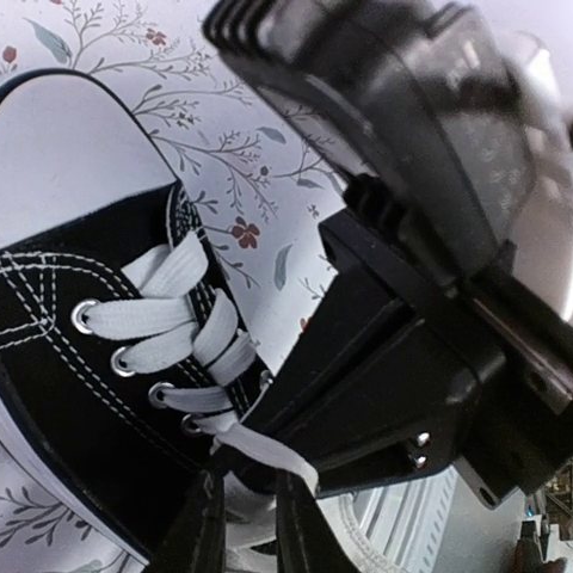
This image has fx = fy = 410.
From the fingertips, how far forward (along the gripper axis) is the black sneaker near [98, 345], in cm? 2.0
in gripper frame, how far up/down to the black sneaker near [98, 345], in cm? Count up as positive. 2.9
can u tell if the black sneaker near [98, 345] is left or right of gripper left
